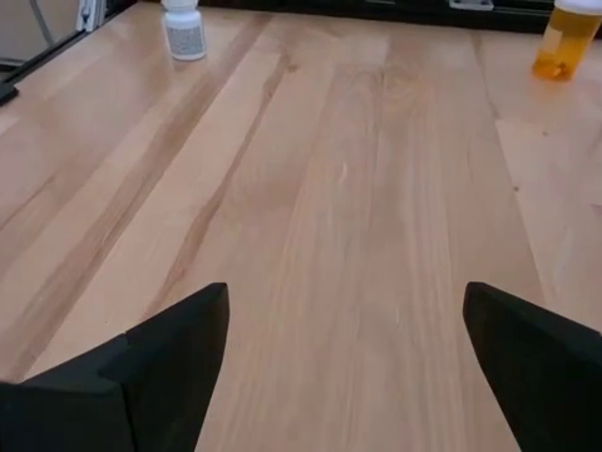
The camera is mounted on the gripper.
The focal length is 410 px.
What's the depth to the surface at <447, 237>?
23.7 cm.
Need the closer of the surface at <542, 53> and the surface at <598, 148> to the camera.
The surface at <598, 148>.
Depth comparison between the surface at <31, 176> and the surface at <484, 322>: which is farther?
The surface at <31, 176>.
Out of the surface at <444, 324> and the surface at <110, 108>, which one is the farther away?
The surface at <110, 108>.
